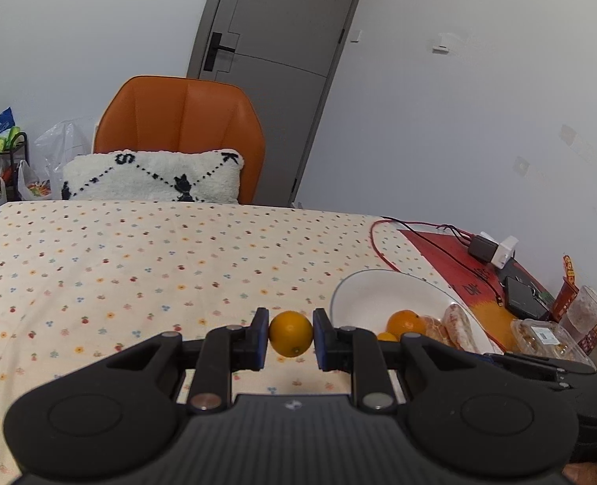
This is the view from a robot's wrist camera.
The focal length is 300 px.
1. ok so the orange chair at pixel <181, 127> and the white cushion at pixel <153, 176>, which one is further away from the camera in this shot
The orange chair
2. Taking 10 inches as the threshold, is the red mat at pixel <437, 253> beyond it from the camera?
Yes
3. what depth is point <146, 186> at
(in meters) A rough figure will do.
0.61 meters
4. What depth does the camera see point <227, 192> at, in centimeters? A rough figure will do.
73 centimeters
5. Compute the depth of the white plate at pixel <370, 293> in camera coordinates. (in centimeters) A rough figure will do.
32 centimeters
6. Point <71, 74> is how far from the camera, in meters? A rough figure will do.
1.06 meters
